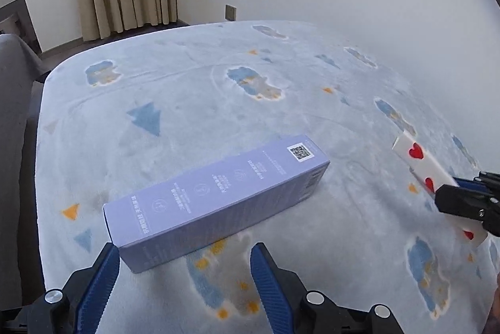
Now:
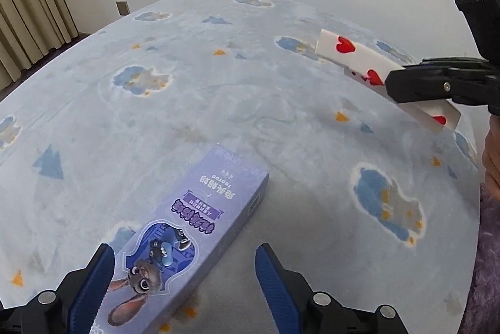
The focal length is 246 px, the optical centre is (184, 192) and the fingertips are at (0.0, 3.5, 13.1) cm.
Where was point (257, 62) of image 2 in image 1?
[358, 112]
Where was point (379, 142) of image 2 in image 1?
[435, 222]
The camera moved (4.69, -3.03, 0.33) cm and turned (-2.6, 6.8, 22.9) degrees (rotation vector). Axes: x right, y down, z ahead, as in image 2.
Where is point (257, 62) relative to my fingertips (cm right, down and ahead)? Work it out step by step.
Same point in image 1: (358, 112)
Lens distortion: too large to triangulate
Estimated depth ≈ 26.3 cm
Right of the camera ≈ 9.0 cm
Down from the camera ≈ -15.9 cm
Offset = (right, down, depth) - fingertips = (9.0, -15.9, 26.3) - (0.0, 3.5, 13.1) = (9.0, -19.4, 13.2) cm
If I closed now, would that point be between the fingertips? no
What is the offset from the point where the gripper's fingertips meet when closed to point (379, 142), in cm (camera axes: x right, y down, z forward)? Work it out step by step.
Same point in image 1: (435, 222)
Lens distortion: too large to triangulate
Estimated depth ≈ 18.3 cm
Right of the camera ≈ 19.2 cm
Down from the camera ≈ -5.0 cm
Offset = (right, down, depth) - fingertips = (19.2, -5.0, 18.3) - (0.0, 3.5, 13.1) = (19.2, -8.5, 5.2) cm
If I closed now, would that point be between the fingertips? no
